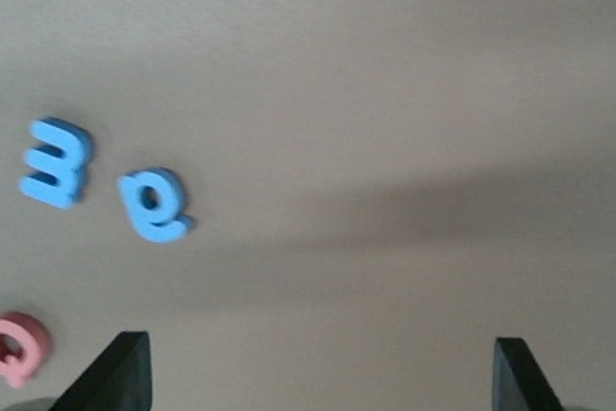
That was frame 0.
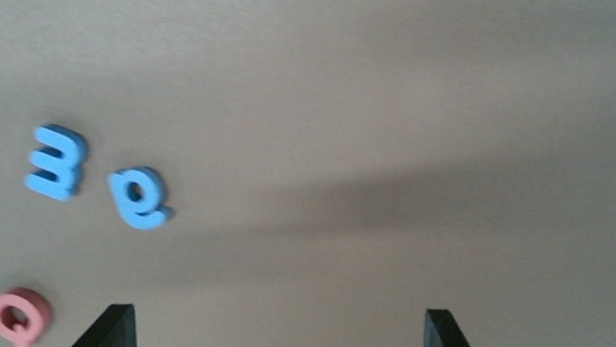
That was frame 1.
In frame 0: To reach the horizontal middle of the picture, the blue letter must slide right.
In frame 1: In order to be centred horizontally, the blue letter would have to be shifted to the right.
